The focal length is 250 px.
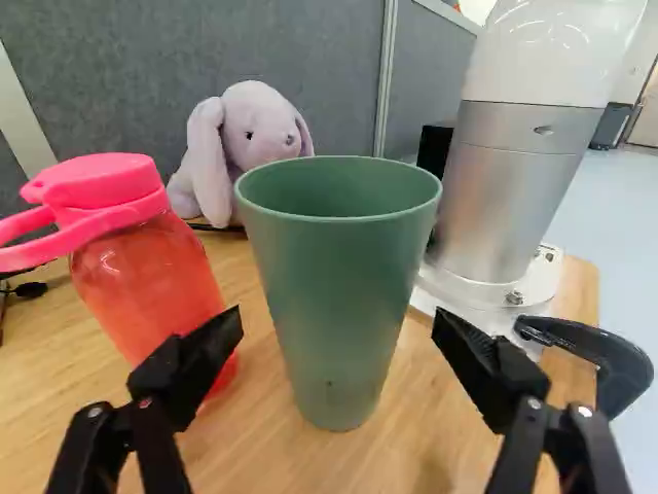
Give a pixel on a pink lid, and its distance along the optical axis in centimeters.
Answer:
(107,183), 10.3 centimeters

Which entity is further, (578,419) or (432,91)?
(432,91)

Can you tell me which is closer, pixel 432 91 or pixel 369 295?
pixel 369 295

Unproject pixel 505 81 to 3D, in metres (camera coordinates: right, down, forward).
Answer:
(0.133, -0.139, 0.191)

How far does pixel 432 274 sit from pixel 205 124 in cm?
31.7

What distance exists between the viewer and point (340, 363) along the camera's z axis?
11.7cm

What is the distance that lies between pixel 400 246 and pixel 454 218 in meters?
0.212

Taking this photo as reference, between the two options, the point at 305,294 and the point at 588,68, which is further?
the point at 588,68

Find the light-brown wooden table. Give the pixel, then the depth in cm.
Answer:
(262, 449), 16.0 cm

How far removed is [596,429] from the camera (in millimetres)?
90

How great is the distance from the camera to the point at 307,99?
0.609 meters

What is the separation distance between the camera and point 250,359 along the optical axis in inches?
8.39

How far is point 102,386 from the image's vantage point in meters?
0.192

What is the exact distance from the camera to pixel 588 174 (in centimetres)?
332.2

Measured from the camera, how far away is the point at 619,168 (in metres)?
3.673

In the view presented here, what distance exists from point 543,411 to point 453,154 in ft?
0.751

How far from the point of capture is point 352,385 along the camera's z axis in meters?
0.131

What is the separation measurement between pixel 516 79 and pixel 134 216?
10.64 inches

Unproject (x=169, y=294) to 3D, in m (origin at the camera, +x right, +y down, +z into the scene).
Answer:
(-0.090, 0.020, 0.131)
